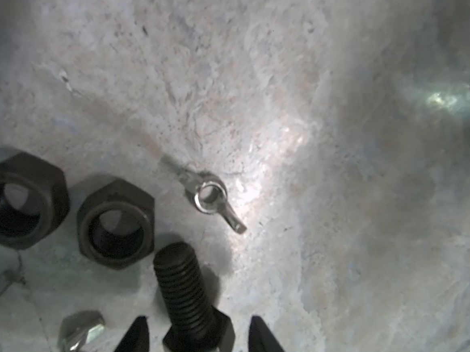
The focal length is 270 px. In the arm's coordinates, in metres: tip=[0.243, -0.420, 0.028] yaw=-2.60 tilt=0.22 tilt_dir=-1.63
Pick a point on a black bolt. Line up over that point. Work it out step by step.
Black bolt: at (192, 315)
Going straight down, the gripper lands at: (200, 318)
Error right in the picture ~ -0.003 m
Error up in the picture ~ 0.001 m
Picture right, in the arm's axes = (cos(yaw), sin(yaw)) = (cos(-2.60), sin(-2.60)) = (-0.857, -0.516)
Picture up, in the arm's axes = (-sin(yaw), cos(yaw)) = (0.516, -0.857)
Move = error right * picture right + error up * picture up = -0.003 * (-0.857, -0.516) + 0.001 * (0.516, -0.857) = (0.003, 0.001) m
New position = tip + move = (0.243, -0.420) + (0.003, 0.001) = (0.246, -0.419) m
Length of the move = sqrt(0.003**2 + 0.001**2) = 0.003 m
Lined up before moving (within 0.02 m)? 0.003 < 0.02, so yes
